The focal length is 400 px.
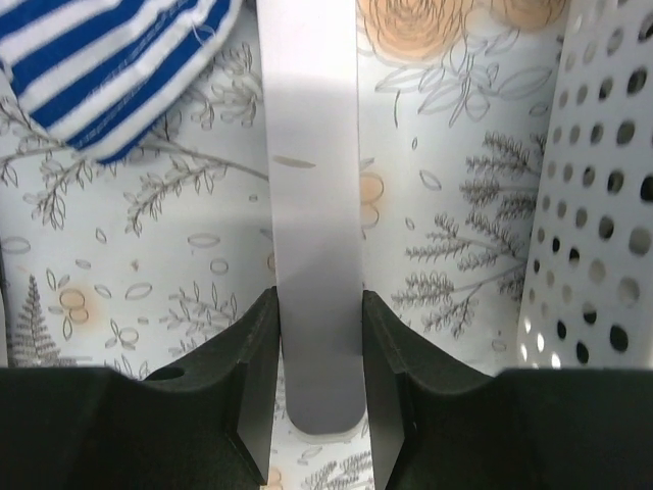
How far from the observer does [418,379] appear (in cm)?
6.9

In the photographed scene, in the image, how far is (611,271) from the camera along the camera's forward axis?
0.314 ft

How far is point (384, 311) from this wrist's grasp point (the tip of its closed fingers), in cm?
3.6

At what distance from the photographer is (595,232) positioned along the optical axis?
104 millimetres

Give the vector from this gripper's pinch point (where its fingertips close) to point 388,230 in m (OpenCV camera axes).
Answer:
(0.025, -0.026, 0.003)

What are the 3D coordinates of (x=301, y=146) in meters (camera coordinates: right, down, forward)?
(-0.008, -0.032, 0.124)

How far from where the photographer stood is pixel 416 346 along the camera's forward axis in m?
0.091

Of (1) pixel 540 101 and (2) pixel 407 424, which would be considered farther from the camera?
(1) pixel 540 101

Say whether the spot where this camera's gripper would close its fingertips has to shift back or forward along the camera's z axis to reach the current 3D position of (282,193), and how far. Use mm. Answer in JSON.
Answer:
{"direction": "back", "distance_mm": 22}

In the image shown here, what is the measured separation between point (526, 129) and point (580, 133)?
3.4 centimetres

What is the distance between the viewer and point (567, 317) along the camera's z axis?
0.115m

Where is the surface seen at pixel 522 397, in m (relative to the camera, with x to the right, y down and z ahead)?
(0.018, 0.013, 0.036)

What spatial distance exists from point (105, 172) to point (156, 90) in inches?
1.66

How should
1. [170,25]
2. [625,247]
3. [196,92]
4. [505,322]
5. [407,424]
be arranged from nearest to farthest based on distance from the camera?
[407,424] → [625,247] → [170,25] → [196,92] → [505,322]

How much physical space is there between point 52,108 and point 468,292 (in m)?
0.150

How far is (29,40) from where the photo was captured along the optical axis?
0.097 metres

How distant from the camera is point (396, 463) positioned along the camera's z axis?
0.263 ft

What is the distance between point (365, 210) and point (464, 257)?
0.145 feet

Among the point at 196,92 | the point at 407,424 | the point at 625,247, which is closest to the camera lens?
the point at 407,424

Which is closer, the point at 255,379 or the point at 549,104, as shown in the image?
the point at 255,379

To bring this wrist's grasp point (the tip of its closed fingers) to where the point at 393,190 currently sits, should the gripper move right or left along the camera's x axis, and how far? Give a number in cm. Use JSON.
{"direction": "right", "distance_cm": 2.6}

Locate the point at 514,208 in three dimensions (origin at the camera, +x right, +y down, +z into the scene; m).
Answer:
(0.073, -0.016, 0.154)

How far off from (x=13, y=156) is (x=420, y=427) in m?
0.153

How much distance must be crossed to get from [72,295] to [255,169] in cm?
8.3

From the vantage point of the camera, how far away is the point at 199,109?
0.136 metres

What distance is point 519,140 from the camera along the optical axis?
0.148 metres

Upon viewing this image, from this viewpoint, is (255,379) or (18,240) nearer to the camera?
(255,379)
